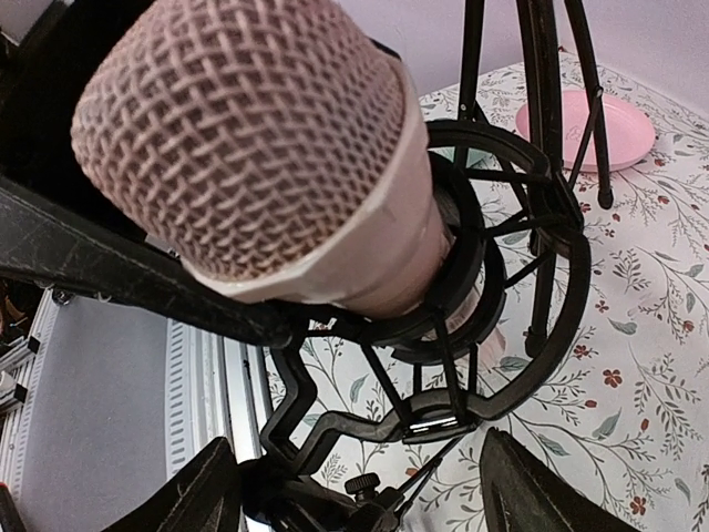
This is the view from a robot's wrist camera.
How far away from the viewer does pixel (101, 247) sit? roughly 2.0 in
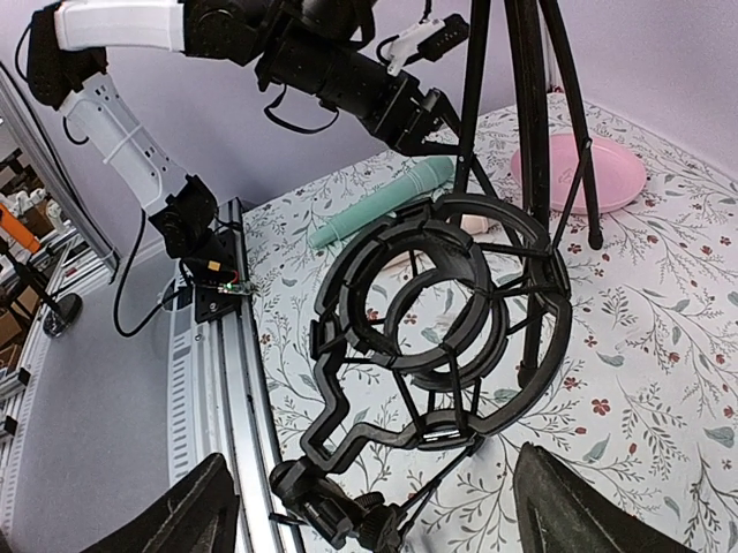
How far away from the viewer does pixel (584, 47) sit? roughly 24.0 in
